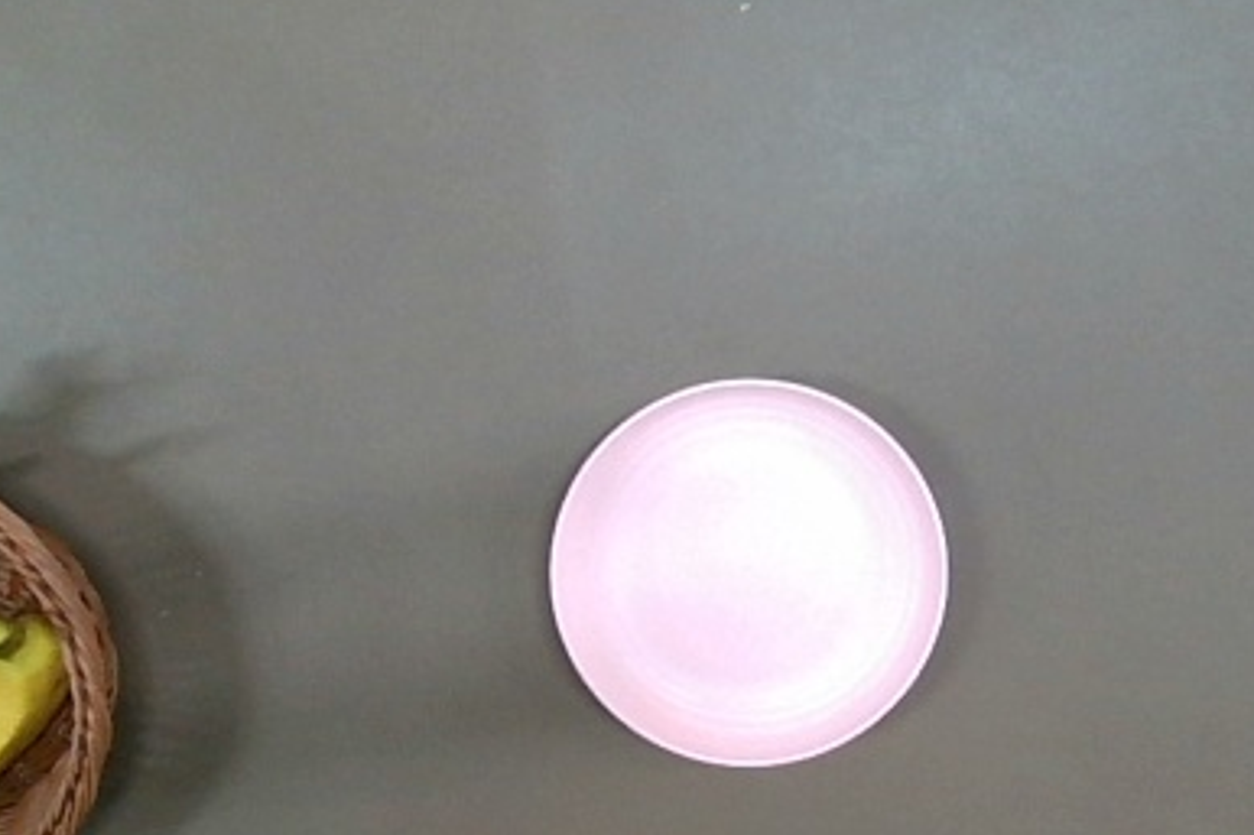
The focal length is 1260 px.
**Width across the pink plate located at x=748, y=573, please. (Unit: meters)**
0.197 meters

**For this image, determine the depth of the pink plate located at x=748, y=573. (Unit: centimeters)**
63.9 centimeters

